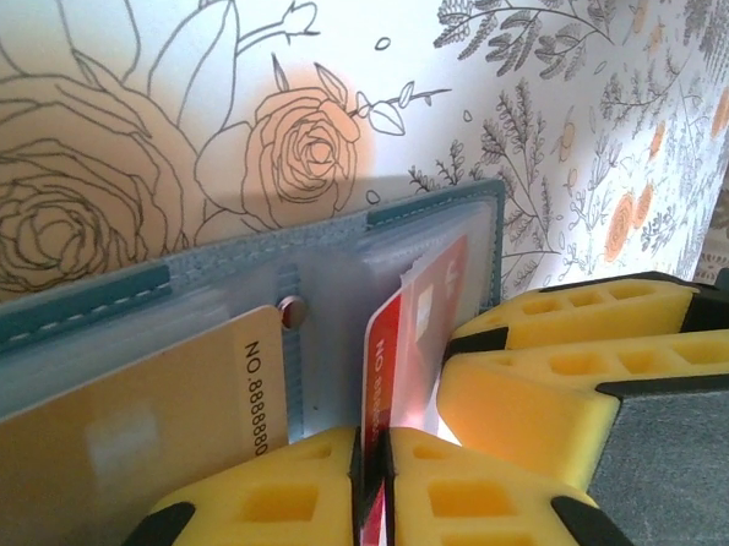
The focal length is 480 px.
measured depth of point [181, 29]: 6.4 cm
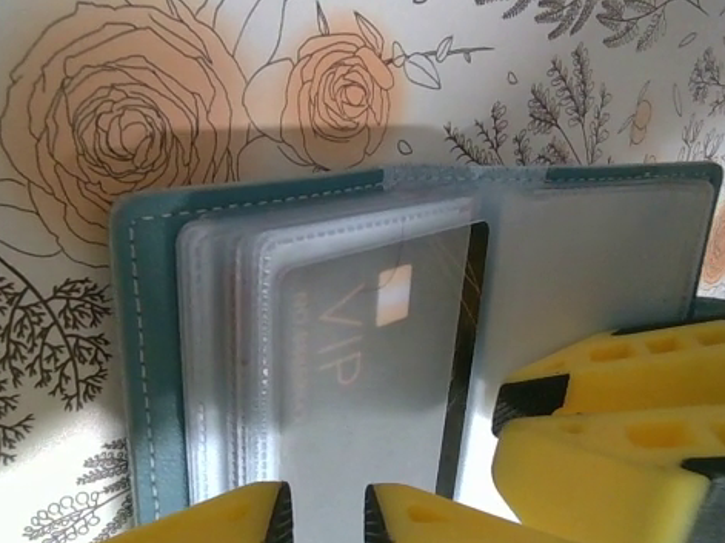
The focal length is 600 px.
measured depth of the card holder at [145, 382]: 9.7 cm
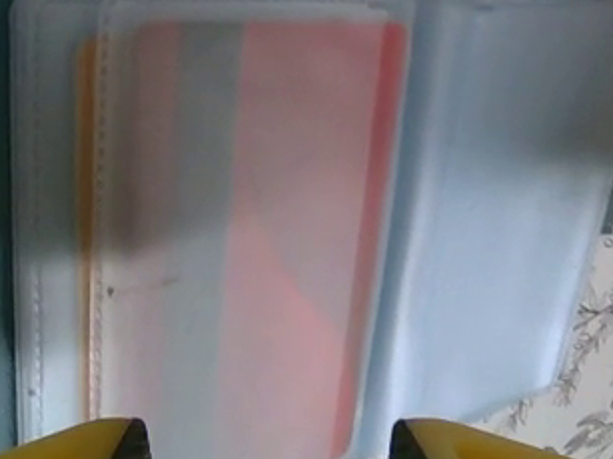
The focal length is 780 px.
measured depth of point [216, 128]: 10.9 cm
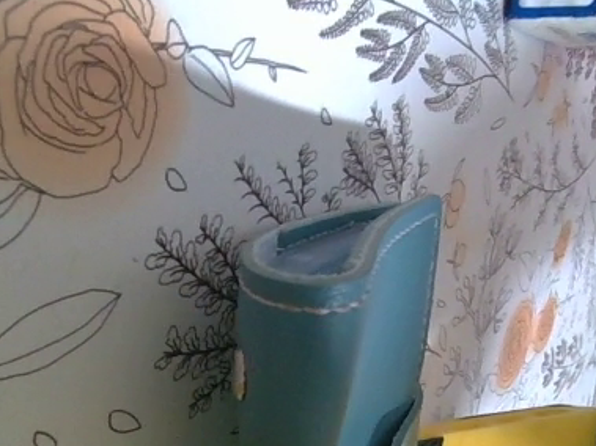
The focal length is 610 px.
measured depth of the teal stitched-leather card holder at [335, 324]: 6.8 cm
